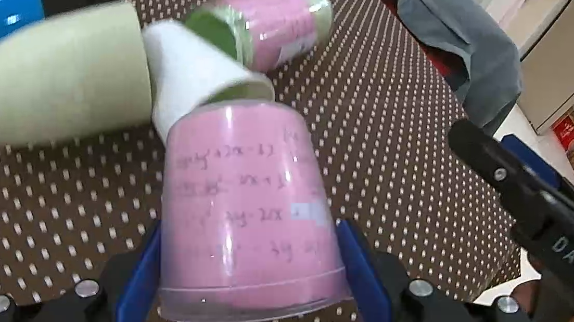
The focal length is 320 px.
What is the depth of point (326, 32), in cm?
28.2
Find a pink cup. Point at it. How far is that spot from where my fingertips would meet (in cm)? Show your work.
Where the fingertips would meet: at (251, 226), depth ~ 13.1 cm
Pink cup: at (250, 249), depth ~ 8.2 cm
Forward = object depth - fingertip depth = 8.2 - 13.1 = -4.9 cm
Right of the fingertips ~ 0.0 cm
Down from the fingertips ~ -0.6 cm
Total distance = sqrt(forward**2 + right**2 + down**2) = sqrt((-4.9)**2 + 0.0**2 + (-0.6)**2) = 4.9 cm
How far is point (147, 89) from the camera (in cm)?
16.5
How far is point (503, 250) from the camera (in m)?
0.25
